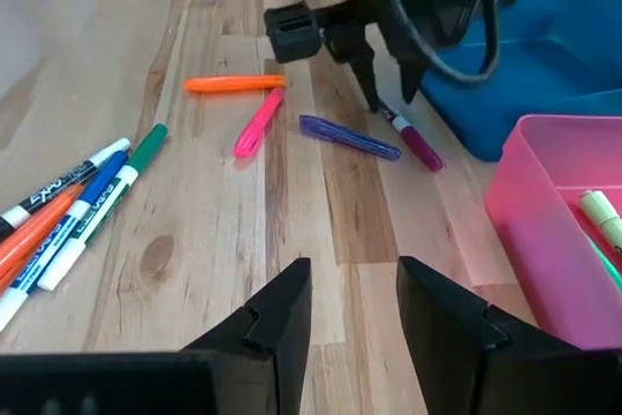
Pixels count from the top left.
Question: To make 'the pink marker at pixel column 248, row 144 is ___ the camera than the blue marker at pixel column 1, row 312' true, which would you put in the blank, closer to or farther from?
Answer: farther from

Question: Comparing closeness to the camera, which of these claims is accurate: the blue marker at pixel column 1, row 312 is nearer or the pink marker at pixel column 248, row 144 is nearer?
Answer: the blue marker is nearer

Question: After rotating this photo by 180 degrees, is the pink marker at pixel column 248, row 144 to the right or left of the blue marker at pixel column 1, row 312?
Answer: left

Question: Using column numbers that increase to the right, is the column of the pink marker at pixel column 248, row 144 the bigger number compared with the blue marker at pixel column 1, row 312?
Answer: yes

